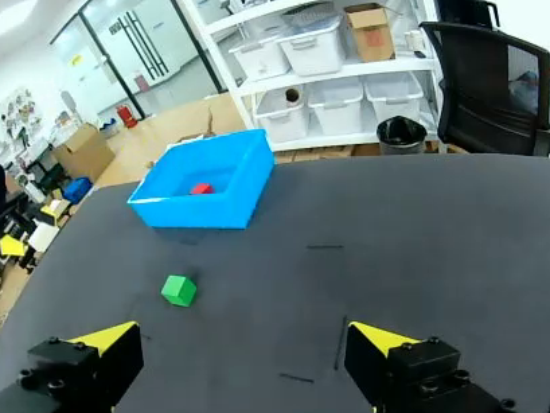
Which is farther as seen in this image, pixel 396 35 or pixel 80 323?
pixel 396 35

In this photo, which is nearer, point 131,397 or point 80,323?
point 131,397

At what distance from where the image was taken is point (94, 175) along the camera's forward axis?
2.755 m

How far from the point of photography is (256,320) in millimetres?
299

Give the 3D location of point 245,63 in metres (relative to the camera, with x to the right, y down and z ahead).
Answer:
(-0.150, -0.789, 1.423)

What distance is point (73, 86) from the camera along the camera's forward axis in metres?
3.505

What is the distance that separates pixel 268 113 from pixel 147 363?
1.443 meters

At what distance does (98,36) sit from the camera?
3.007 metres

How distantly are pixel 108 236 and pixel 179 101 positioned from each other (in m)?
3.616

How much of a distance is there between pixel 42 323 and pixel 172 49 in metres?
3.704

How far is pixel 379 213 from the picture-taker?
13.87 inches

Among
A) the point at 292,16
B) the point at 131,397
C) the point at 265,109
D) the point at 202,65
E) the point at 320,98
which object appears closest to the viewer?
the point at 131,397

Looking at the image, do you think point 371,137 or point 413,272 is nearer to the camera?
point 413,272

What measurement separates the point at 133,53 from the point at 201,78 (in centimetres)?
110.1

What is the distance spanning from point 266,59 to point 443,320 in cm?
146.2

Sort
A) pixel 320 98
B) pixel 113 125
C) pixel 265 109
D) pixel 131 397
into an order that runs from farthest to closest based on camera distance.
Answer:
1. pixel 113 125
2. pixel 265 109
3. pixel 320 98
4. pixel 131 397

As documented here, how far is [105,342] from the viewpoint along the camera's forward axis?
69 mm

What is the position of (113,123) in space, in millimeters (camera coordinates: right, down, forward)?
(-2467, -1348, 3782)

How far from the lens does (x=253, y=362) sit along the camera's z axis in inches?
10.32

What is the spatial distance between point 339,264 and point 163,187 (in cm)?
37.8

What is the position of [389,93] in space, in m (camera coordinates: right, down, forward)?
(0.638, -0.633, 1.406)

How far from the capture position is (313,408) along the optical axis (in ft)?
0.685

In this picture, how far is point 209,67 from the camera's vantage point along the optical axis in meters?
3.255
